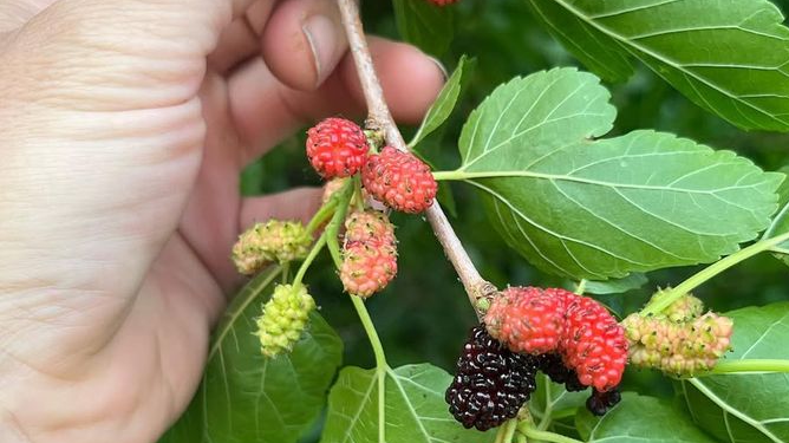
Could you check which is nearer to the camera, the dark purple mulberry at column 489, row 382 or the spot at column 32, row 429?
The dark purple mulberry at column 489, row 382.

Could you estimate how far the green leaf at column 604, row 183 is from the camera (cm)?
24.3 cm.

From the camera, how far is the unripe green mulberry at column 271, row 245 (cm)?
26.5 cm.

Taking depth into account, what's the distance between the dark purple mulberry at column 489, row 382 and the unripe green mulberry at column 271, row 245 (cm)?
5.7 cm.

